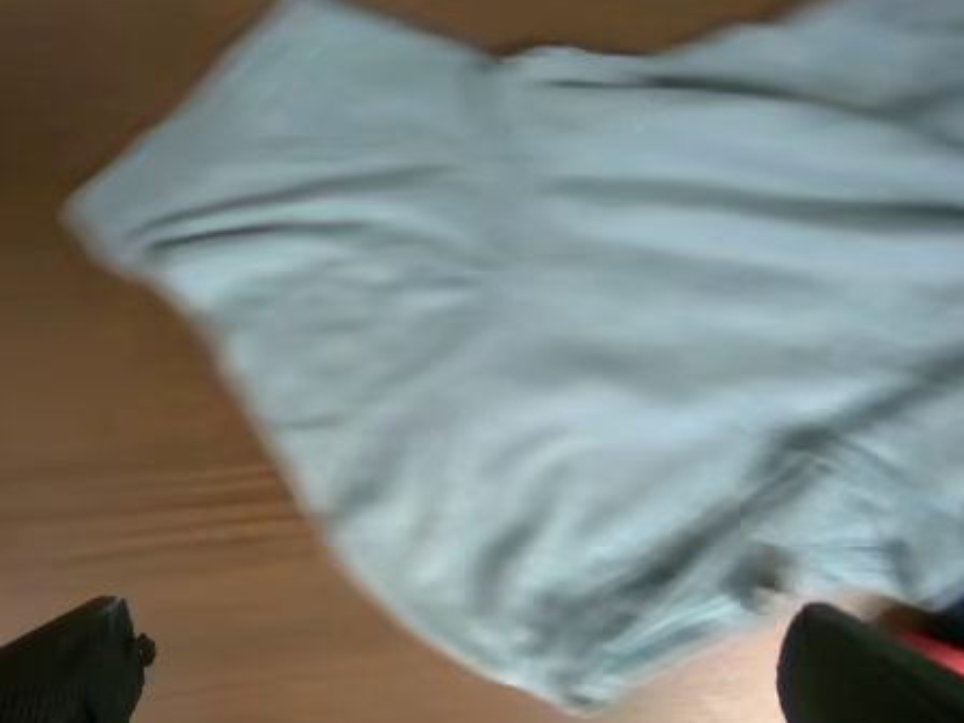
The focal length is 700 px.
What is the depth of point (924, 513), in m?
0.318
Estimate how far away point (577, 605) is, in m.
0.326
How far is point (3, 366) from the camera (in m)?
0.331
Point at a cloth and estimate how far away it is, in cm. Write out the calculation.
Pixel: (672, 319)
Edge pixels: (610, 56), (615, 695)
Size in the image = √((615 - 610)² + (695 - 56)²) = 639 px
True size ≈ 30.3 cm
Distance from the camera = focal length × true size / size in the image = 700 × 30.3 / 639 = 33.2 cm
